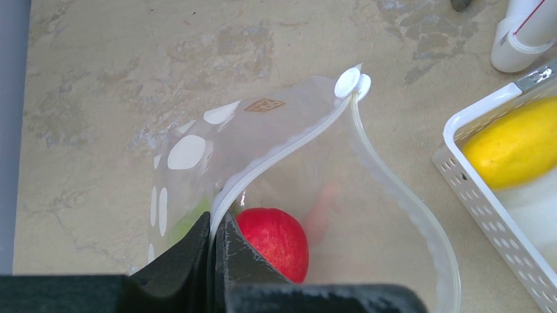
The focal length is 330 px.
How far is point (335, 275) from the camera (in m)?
0.33
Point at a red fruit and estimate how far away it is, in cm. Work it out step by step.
Pixel: (272, 230)
Endpoints: (249, 208), (308, 266)
Apparent size = √((308 - 249)² + (266 - 208)²) = 83 px
Physical size ≈ 6.7 cm
Depth = focal length · physical size / apparent size = 330 · 6.7 / 83 = 26.6 cm
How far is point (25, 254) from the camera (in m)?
0.45
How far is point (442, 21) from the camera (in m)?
0.35
